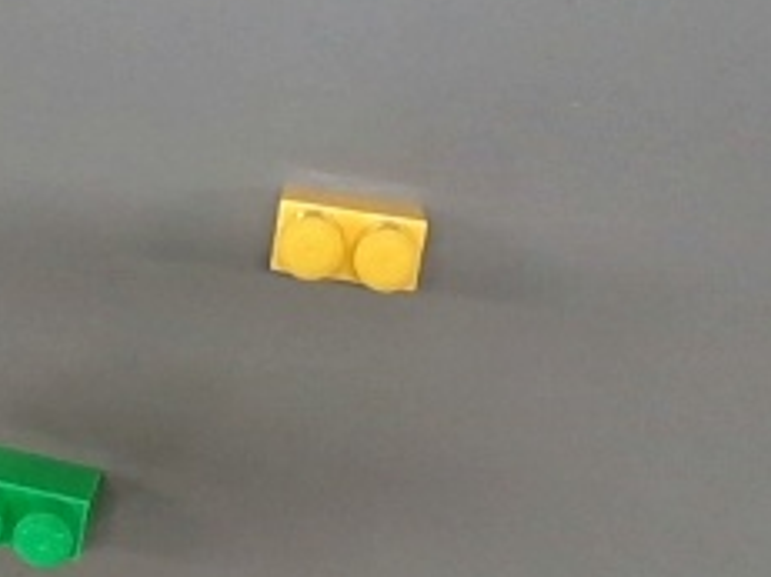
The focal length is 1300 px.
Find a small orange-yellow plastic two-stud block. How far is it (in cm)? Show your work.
Pixel: (328, 235)
Opposite edges: (275, 228), (423, 253)
Apparent span = √((423 − 275)² + (253 − 228)²) = 150 px
Actual span ≈ 6.3 cm
Depth = focal length × actual span ÷ apparent span = 1300 × 6.3 ÷ 150 = 54.6 cm
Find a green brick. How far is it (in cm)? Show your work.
Pixel: (11, 498)
Opposite edges: (11, 544), (32, 456)
Apparent span = √((32 − 11)² + (544 − 456)²) = 90 px
Actual span ≈ 4.4 cm
Depth = focal length × actual span ÷ apparent span = 1300 × 4.4 ÷ 90 = 63.6 cm
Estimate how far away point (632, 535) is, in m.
0.620
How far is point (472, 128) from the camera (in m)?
0.570
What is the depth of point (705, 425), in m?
0.604
